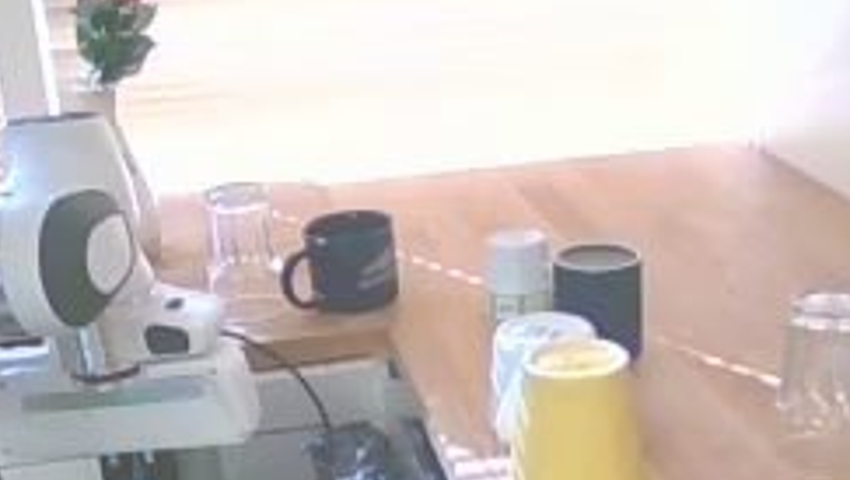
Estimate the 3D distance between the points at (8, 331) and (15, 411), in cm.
15.8
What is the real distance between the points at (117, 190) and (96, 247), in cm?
8.7
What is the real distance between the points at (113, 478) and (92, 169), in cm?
24.8
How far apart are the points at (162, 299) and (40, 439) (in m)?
0.146
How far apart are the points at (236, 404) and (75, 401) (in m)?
0.123
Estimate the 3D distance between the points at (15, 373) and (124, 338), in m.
0.103
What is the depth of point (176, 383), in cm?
100.9
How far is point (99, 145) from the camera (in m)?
0.947
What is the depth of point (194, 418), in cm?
101.6
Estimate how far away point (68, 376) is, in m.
1.006
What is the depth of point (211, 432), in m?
1.019
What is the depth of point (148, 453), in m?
1.041
